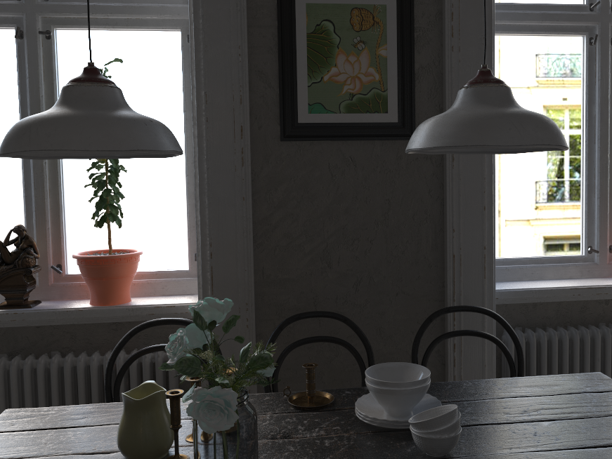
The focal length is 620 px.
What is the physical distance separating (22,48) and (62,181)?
57 cm

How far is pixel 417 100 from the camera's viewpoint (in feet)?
7.80

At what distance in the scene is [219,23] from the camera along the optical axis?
89.5 inches

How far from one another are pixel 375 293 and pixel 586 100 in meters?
1.41

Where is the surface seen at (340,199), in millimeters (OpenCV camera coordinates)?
(133, -115, 2385)

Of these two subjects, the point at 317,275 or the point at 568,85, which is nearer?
the point at 317,275

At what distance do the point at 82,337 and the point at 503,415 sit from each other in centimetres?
168

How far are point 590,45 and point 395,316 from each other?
5.21 feet

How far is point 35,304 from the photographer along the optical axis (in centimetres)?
258

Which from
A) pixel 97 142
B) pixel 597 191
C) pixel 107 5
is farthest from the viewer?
pixel 597 191

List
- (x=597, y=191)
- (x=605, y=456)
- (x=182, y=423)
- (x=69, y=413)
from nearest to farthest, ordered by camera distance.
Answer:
(x=605, y=456)
(x=182, y=423)
(x=69, y=413)
(x=597, y=191)

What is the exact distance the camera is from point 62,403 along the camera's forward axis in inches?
100

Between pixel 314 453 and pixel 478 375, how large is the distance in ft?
3.73

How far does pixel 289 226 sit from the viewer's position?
238cm

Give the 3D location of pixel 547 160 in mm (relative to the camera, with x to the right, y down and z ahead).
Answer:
(2573, -739, 6493)

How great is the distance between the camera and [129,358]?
2160mm

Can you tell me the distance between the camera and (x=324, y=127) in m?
2.35

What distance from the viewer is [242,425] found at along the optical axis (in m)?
1.28

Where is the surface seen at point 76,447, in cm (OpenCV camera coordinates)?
(-58, 55, 162)

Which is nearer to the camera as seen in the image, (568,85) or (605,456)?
(605,456)

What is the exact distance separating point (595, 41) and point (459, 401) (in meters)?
1.88

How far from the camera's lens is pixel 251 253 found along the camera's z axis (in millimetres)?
2342

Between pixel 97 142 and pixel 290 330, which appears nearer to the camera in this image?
pixel 97 142
